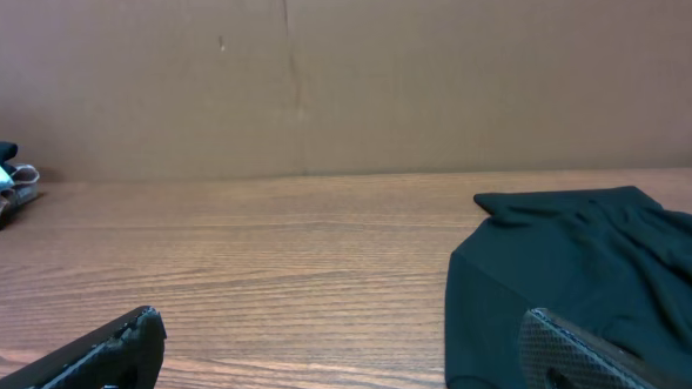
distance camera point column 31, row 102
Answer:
62.1 cm
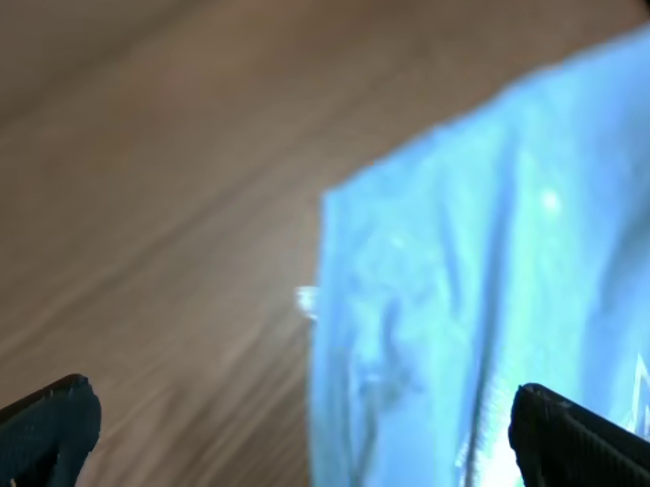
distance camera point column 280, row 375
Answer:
27.0 cm
